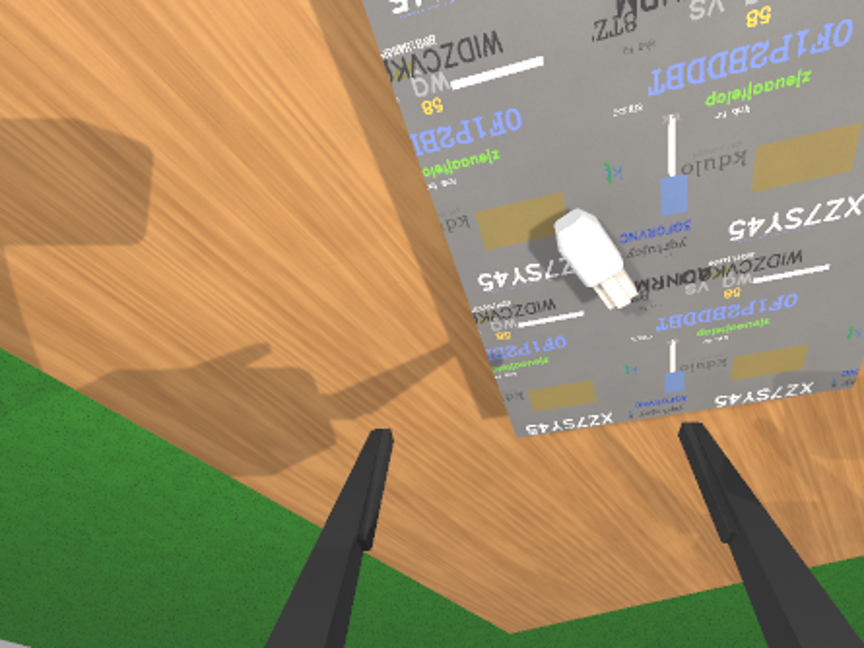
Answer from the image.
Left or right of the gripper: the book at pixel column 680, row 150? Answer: Right.
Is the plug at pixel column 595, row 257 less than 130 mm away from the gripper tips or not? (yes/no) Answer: Yes.
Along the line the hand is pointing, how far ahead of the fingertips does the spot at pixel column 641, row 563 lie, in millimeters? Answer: 89 mm.
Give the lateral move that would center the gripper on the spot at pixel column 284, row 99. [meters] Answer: 0.083 m left.
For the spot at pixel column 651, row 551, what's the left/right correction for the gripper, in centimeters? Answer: 11.4 cm right.
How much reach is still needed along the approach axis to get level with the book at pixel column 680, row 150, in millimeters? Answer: 64 mm.
